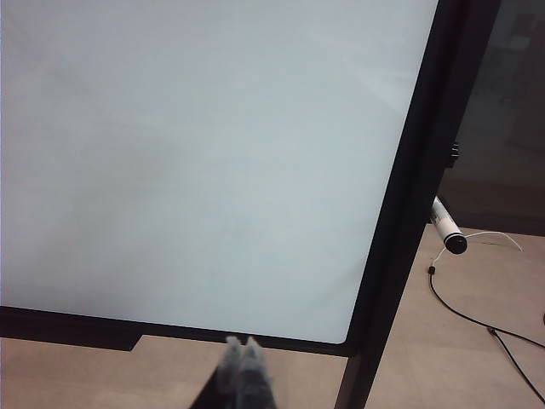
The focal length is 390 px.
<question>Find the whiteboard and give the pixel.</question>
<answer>(197, 153)</answer>
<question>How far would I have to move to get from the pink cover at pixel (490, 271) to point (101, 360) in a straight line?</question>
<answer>There isn't a pink cover in this view.</answer>
